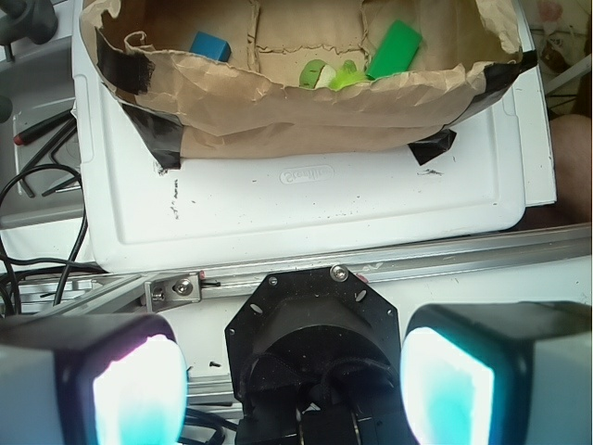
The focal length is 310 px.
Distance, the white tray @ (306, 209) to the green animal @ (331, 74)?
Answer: about 0.127 metres
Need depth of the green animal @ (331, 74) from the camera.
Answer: about 0.280 metres
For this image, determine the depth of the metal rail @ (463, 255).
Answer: about 0.279 metres
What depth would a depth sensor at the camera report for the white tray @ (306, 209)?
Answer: about 0.278 metres
